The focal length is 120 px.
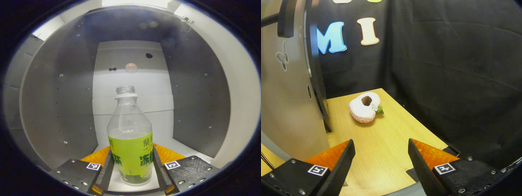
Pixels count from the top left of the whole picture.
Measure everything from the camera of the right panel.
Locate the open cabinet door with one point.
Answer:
(271, 100)

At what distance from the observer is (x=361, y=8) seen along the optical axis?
0.690m

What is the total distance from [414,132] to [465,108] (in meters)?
0.456

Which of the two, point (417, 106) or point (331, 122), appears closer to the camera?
point (331, 122)

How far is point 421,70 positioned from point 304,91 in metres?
0.795

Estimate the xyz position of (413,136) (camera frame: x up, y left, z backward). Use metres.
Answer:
(-0.197, -0.104, -0.496)

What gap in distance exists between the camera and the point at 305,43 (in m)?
0.243

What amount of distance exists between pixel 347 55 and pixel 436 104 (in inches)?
32.40

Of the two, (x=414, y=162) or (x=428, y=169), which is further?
(x=414, y=162)

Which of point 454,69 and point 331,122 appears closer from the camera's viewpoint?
point 331,122

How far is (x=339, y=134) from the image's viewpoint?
0.467 metres

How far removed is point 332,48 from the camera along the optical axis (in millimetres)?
725

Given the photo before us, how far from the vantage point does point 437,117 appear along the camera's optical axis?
2.848 feet

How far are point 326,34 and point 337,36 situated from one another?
91 millimetres

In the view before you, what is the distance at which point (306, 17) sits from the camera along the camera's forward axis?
0.191 metres

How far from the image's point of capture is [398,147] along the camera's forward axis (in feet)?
1.426

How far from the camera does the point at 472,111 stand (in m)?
0.661

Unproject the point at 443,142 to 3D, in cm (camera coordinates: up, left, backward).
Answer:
(-23.2, -23.6, -45.0)
